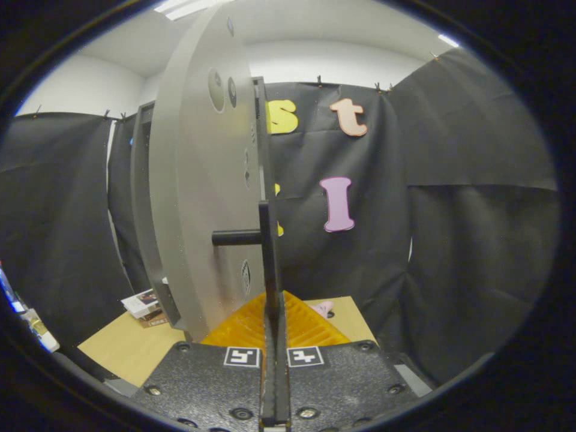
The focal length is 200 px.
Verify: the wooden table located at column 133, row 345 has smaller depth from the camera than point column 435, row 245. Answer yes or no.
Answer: yes
